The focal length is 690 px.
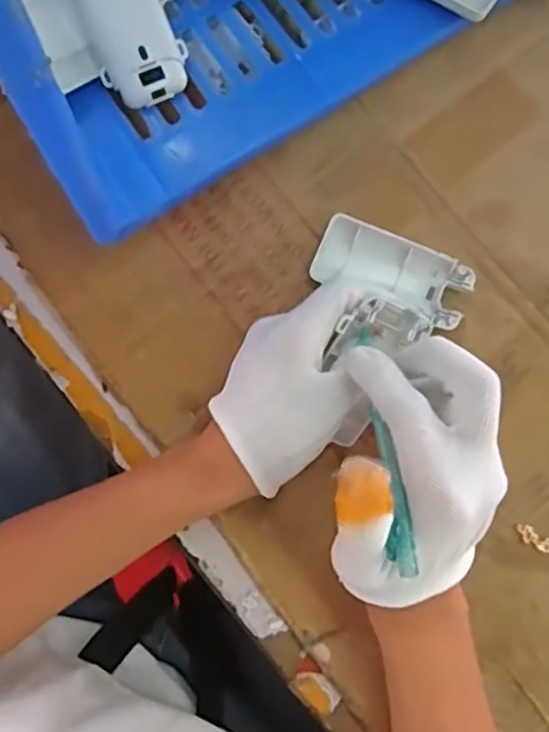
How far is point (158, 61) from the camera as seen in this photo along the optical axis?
387mm

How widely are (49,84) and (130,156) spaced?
15.5 cm

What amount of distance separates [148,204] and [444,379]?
19.7 centimetres

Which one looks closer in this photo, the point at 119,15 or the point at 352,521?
the point at 352,521

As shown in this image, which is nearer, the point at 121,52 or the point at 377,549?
the point at 377,549

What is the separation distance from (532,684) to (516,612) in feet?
0.124

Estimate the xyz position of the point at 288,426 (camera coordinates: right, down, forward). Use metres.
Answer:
(0.007, 0.031, 0.360)

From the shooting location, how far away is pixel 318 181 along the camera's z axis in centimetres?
43.6

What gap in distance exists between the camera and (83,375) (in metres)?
0.426

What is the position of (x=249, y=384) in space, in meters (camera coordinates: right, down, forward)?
(-0.014, 0.009, 0.367)

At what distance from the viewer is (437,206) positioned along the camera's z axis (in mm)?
433

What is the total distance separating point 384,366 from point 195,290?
0.147 m

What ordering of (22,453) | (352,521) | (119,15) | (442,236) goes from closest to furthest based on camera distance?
(352,521) → (119,15) → (442,236) → (22,453)

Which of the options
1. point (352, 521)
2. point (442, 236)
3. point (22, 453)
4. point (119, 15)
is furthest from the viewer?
point (22, 453)

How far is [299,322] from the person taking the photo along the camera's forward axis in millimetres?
362

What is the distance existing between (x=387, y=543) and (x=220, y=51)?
313mm

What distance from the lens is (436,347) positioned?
32.7cm

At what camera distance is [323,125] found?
438mm

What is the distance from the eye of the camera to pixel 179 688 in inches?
18.52

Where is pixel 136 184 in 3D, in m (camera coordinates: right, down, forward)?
(-0.081, -0.107, 0.393)

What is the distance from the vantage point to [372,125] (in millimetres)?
436

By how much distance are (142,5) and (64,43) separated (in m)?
0.051
